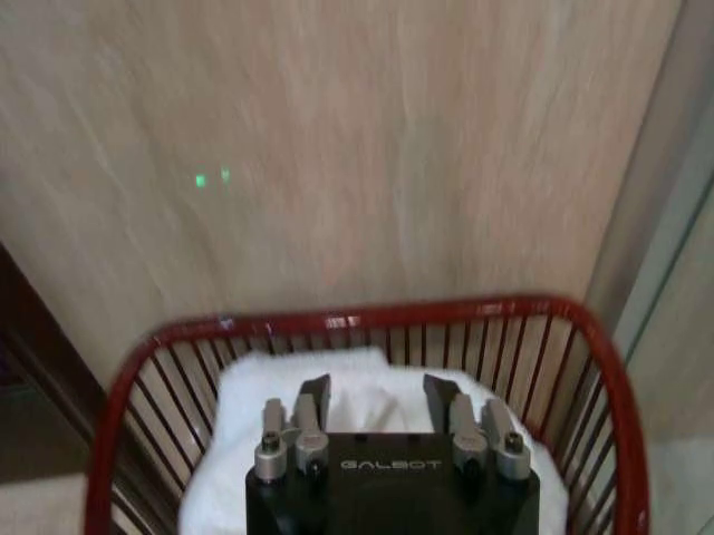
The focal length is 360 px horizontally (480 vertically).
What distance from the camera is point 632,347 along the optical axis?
334 millimetres

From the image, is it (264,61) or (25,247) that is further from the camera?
(25,247)

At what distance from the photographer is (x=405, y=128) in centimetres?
27.5

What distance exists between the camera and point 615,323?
335 millimetres

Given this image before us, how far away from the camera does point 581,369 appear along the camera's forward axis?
34.4cm

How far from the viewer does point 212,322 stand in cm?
34.0

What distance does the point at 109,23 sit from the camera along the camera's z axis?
0.227m

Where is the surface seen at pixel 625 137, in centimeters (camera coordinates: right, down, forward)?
(21.3, -8.3, 29.1)

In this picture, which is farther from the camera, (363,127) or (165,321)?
(165,321)

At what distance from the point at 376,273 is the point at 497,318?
114mm

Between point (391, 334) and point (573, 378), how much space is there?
7.36 inches

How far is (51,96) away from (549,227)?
1.305 feet

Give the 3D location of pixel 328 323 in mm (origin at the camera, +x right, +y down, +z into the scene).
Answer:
(-31, 35, 338)

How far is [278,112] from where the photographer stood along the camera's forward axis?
0.262 meters

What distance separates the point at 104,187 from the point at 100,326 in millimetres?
122

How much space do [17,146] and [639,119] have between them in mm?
469

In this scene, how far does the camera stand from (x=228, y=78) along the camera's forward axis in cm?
24.8

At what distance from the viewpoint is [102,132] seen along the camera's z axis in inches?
10.22

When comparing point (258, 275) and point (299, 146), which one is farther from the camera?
point (258, 275)

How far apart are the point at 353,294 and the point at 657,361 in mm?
275

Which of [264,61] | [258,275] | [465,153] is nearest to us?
[264,61]

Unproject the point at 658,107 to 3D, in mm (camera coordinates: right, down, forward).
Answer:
(220, -92, 266)

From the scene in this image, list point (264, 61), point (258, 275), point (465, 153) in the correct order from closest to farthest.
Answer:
point (264, 61), point (465, 153), point (258, 275)
